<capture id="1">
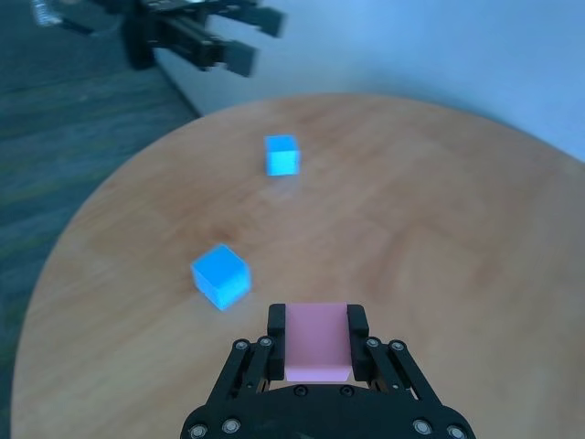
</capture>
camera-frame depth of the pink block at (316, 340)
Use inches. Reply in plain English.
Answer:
Looking through the camera, the pink block at (316, 340) is about 6.4 inches away.
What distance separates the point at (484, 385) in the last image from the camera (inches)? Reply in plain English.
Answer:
The depth of the point at (484, 385) in the last image is 9.6 inches.
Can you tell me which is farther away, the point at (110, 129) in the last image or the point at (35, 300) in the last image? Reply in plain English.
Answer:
Of the pair the point at (110, 129) in the last image and the point at (35, 300) in the last image, the one farther out is the point at (110, 129) in the last image.
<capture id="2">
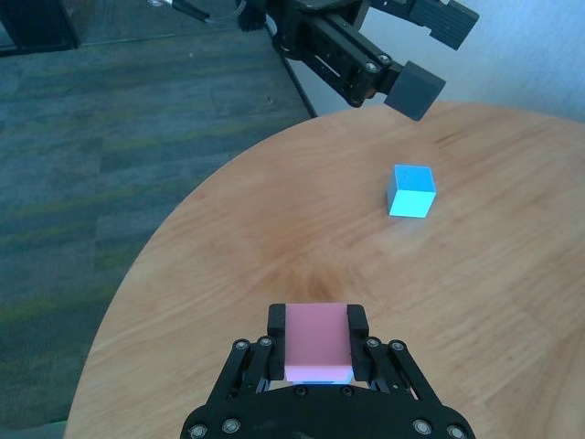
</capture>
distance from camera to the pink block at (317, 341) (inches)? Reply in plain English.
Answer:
By my estimate, the pink block at (317, 341) is 6.4 inches from the camera.
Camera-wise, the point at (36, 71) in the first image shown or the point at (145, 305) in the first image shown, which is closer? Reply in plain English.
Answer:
The nearer to the camera, of the point at (36, 71) in the first image shown and the point at (145, 305) in the first image shown, is the point at (145, 305) in the first image shown.
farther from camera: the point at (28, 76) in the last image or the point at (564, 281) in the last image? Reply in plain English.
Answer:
As for the point at (28, 76) in the last image and the point at (564, 281) in the last image, the farther away is the point at (28, 76) in the last image.
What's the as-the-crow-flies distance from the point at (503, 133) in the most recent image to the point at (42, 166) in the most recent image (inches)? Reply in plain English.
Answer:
The real-world distance between the point at (503, 133) in the most recent image and the point at (42, 166) in the most recent image is approximately 64.3 inches.
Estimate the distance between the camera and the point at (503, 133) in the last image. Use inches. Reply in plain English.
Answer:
The camera sees the point at (503, 133) in the last image at a depth of 14.8 inches.
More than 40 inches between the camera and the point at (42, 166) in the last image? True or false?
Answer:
true
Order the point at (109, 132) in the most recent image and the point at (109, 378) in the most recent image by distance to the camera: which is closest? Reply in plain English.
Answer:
Comparing how far the point at (109, 132) in the most recent image and the point at (109, 378) in the most recent image are from the camera, the nearer is the point at (109, 378) in the most recent image.
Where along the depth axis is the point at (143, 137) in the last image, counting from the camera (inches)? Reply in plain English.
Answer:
The distance from the camera to the point at (143, 137) in the last image is 61.6 inches.
